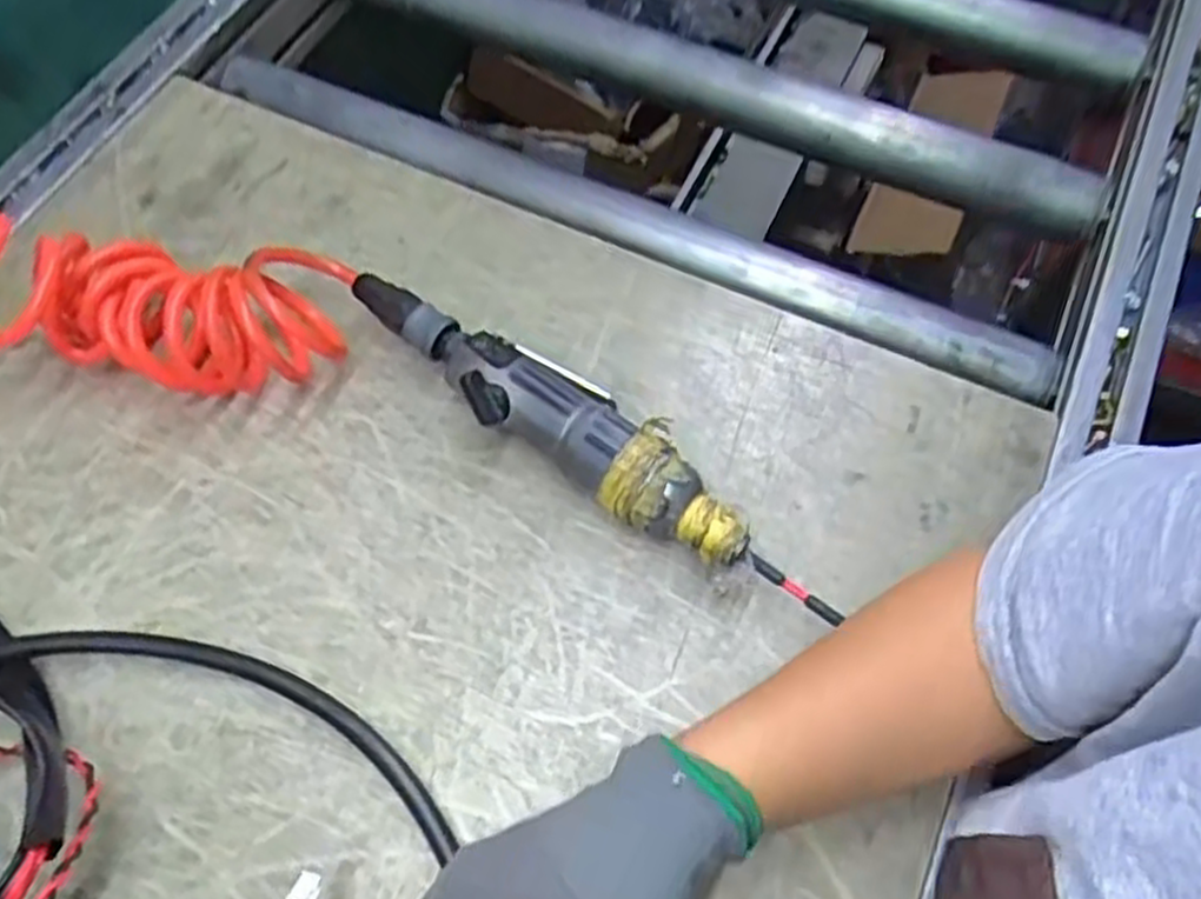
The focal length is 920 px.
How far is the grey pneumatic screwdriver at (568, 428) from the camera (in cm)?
47.3
